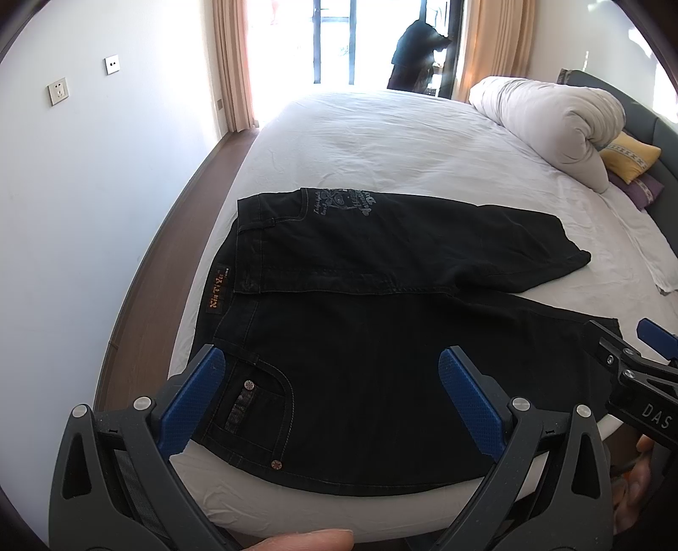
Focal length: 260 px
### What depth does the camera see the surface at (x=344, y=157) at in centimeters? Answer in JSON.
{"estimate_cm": 57.3}

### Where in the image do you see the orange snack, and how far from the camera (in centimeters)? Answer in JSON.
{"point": null, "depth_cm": null}

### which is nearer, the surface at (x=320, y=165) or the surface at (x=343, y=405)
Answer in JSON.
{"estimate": "surface at (x=343, y=405)"}

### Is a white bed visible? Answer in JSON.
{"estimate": true}

